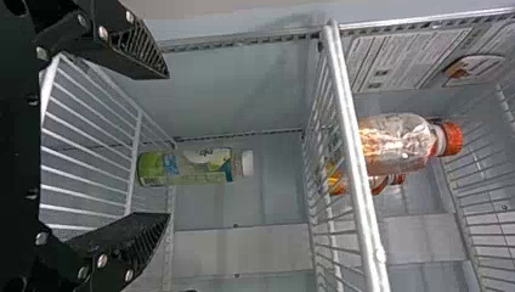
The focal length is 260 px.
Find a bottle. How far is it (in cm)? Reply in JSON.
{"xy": [211, 166], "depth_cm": 38.9}
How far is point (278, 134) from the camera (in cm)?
57.7
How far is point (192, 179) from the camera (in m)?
0.396
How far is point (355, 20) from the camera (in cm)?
28.8
